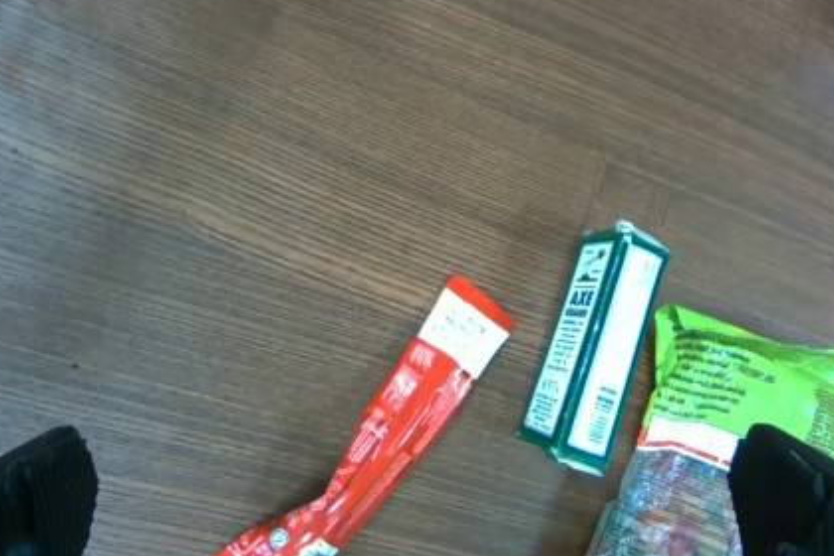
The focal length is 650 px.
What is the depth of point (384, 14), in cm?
28.2
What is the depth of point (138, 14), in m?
0.254
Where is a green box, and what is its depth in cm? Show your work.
Position in the image: (570, 421)
Edge pixels: (559, 459), (635, 229)
Size in the image = √((635 - 559)² + (459 - 229)²) = 242 px
Real size ≈ 9.6 cm
Distance = focal length × real size / size in the image = 650 × 9.6 / 242 = 25.8 cm
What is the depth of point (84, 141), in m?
0.244
